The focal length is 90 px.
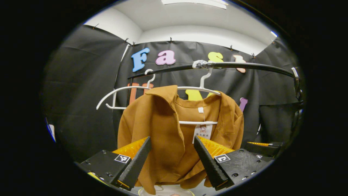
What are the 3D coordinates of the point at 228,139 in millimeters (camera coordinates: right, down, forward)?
(135, 110, 161)

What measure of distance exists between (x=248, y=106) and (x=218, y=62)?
2.479ft

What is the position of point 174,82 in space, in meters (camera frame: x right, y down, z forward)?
(0.005, -0.178, 0.789)

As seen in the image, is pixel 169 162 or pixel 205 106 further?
pixel 205 106

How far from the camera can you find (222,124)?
183mm

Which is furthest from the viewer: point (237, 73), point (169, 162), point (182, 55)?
point (182, 55)

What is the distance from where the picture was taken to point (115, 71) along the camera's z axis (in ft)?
2.660

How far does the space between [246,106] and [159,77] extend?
0.908m

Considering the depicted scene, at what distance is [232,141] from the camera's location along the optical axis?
0.164 m

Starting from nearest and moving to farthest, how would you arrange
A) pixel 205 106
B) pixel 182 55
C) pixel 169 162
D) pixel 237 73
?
pixel 169 162 < pixel 205 106 < pixel 237 73 < pixel 182 55

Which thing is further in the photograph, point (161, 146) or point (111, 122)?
point (111, 122)

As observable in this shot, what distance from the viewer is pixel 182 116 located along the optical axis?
0.213 meters

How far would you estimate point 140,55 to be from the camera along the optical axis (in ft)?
2.845

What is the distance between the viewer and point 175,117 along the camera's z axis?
17.9 cm

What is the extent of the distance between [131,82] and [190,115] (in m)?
0.385

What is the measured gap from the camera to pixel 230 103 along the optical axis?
0.187 metres

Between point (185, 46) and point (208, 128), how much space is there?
98.6cm

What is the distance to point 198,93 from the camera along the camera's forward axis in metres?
0.717

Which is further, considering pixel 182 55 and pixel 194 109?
pixel 182 55

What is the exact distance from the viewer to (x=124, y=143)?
0.570 ft

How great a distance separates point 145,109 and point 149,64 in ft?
2.681

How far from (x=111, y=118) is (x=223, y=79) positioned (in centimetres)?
124.3

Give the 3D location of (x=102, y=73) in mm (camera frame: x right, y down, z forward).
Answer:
(-767, -319, 667)
